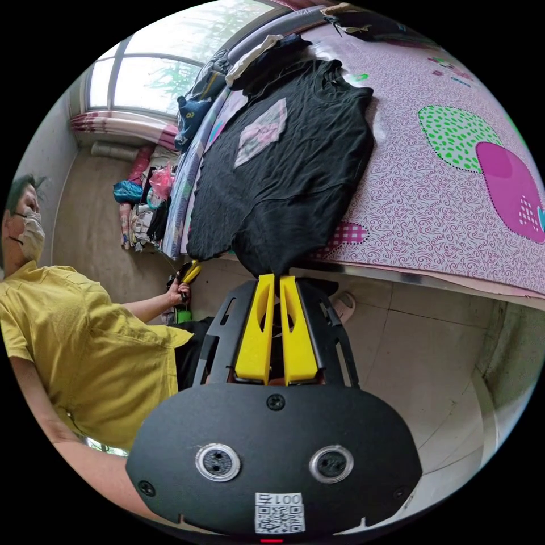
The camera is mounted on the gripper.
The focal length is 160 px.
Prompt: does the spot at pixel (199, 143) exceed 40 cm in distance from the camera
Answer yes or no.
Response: yes

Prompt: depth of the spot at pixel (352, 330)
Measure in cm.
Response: 80.7

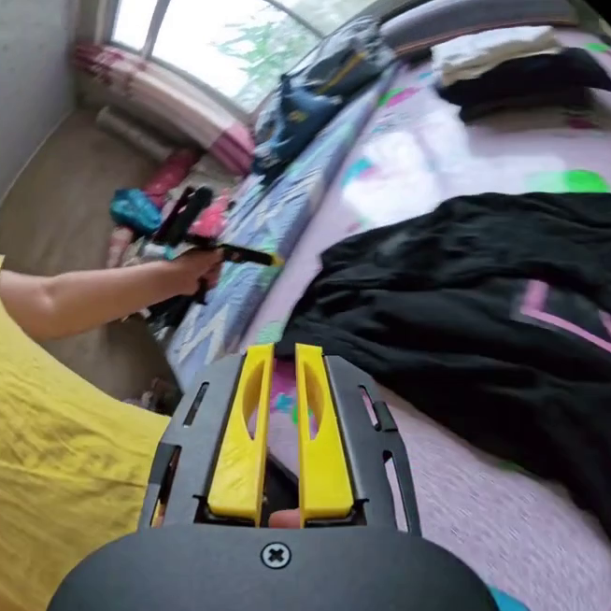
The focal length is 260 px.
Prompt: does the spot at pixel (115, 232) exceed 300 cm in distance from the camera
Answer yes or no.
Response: no

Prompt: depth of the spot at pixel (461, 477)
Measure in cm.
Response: 19.3

